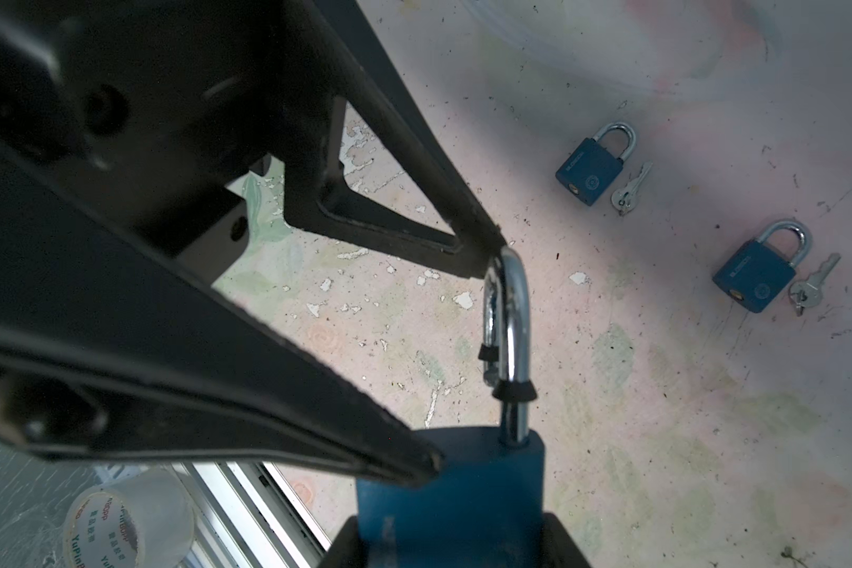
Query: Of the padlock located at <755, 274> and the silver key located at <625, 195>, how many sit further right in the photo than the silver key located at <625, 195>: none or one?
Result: one
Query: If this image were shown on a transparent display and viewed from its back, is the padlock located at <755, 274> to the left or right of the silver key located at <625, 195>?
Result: left
